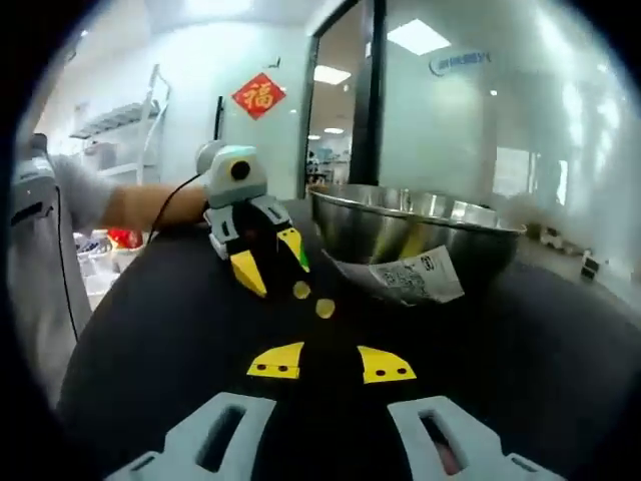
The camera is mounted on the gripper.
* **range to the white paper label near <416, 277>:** 11.0 centimeters.
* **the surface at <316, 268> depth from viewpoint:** 23.7 centimeters.
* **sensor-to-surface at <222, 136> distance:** 143.6 centimeters.
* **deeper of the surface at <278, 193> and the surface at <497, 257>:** The surface at <278, 193>.
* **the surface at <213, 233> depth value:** 20.4 centimeters.
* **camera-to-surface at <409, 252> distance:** 10.3 centimeters.
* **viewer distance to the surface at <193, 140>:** 137.5 centimeters.
